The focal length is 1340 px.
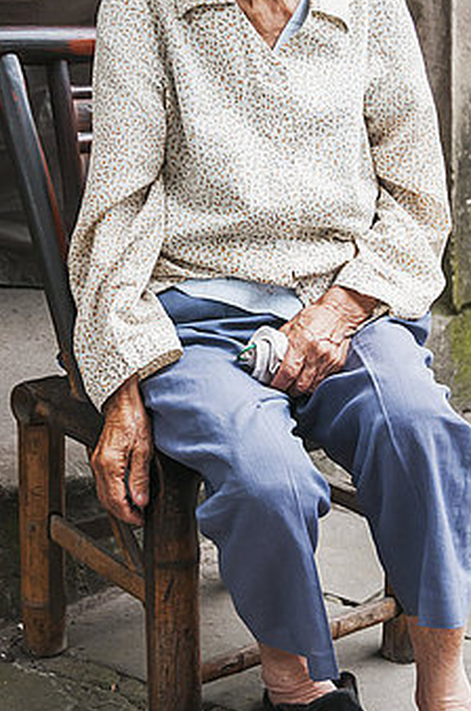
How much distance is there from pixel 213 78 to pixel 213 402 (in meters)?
0.58

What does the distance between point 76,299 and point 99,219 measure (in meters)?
0.16

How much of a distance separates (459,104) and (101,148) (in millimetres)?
1839

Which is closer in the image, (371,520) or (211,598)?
(371,520)

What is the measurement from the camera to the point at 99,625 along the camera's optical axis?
2841 mm

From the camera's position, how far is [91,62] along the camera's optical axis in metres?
2.69

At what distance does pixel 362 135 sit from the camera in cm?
239

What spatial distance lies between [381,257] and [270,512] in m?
0.57

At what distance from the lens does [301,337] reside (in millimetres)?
2242

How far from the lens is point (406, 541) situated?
2127mm

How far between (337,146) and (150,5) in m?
0.41

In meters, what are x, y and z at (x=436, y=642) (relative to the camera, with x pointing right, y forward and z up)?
(0.32, 2.19, -0.46)

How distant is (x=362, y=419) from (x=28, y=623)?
92 cm

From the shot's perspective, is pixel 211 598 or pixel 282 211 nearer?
pixel 282 211

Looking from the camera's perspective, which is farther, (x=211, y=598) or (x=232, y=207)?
(x=211, y=598)

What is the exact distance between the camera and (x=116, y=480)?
219 cm

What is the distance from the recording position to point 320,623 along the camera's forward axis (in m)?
2.09

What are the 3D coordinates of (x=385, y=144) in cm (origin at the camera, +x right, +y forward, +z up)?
(27, 241, 38)

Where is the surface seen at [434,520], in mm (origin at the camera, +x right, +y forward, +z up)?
(306, 2085, -254)

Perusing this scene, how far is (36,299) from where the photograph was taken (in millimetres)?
4574

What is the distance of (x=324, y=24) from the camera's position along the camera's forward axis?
2339 millimetres
